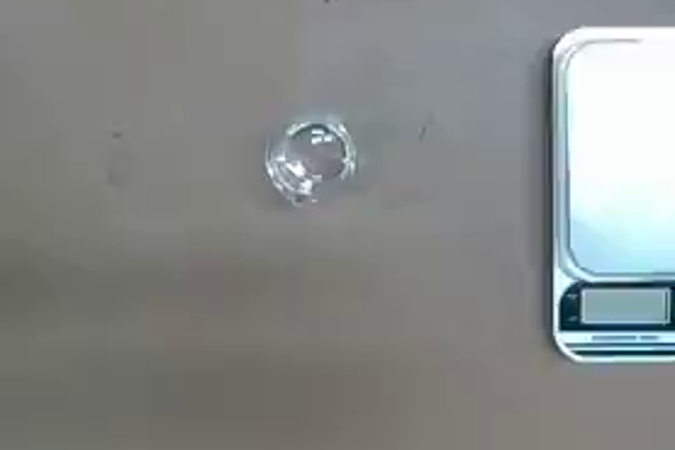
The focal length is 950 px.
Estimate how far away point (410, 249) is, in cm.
58.9
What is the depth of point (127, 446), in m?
0.590
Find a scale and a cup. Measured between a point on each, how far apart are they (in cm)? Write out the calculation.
Scale: at (673, 190), depth ≈ 56.0 cm
Cup: at (308, 161), depth ≈ 58.7 cm
Gap in the image plane ≈ 22.1 cm
Depth gap = 58.7 − 56.0 = 2.7 cm
Straight-line distance = √(gap in the image plane² + depth gap²) = √(22.1² + 2.7²) = 22.3 cm
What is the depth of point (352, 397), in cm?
59.1
